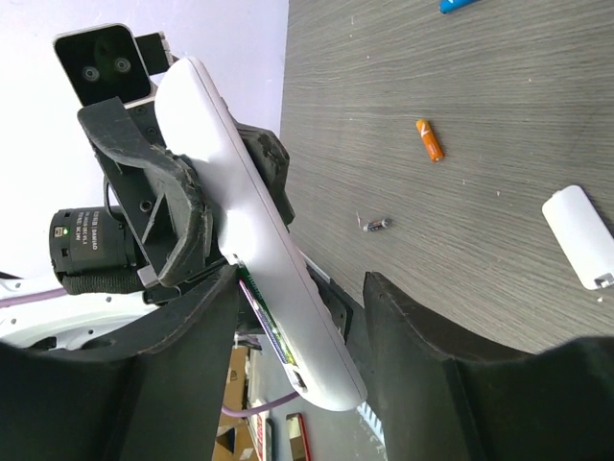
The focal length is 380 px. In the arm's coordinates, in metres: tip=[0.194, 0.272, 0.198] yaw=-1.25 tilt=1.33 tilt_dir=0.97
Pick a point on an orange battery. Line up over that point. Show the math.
Orange battery: at (429, 139)
Where the gripper would land: (585, 264)
Gap right in the image: about -0.123 m
Gap up in the image: about 0.099 m
Image right, in the arm's axes = (cos(yaw), sin(yaw)) = (cos(-1.25), sin(-1.25)) = (0.315, -0.949)
Image up, in the arm's axes = (-sin(yaw), cos(yaw)) = (0.949, 0.315)
Move = gap right * image right + gap up * image up = -0.123 * (0.315, -0.949) + 0.099 * (0.949, 0.315) = (0.055, 0.148) m
New position = tip + move = (0.194, 0.272) + (0.055, 0.148) = (0.249, 0.420) m
Distance to move = sqrt(0.055^2 + 0.148^2) = 0.158 m
Lined up already (within 0.02 m)? 0.158 >= 0.02, so no
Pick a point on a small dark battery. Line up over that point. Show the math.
Small dark battery: at (371, 226)
Where the gripper would land: (585, 264)
Gap right in the image: about -0.219 m
Gap up in the image: about 0.025 m
Image right, in the arm's axes = (cos(yaw), sin(yaw)) = (cos(-1.25), sin(-1.25)) = (0.315, -0.949)
Image up, in the arm's axes = (-sin(yaw), cos(yaw)) = (0.949, 0.315)
Move = gap right * image right + gap up * image up = -0.219 * (0.315, -0.949) + 0.025 * (0.949, 0.315) = (-0.045, 0.216) m
New position = tip + move = (0.194, 0.272) + (-0.045, 0.216) = (0.149, 0.488) m
Distance to move = sqrt((-0.045)^2 + 0.216^2) = 0.221 m
Lined up already (within 0.02 m)? 0.221 >= 0.02, so no
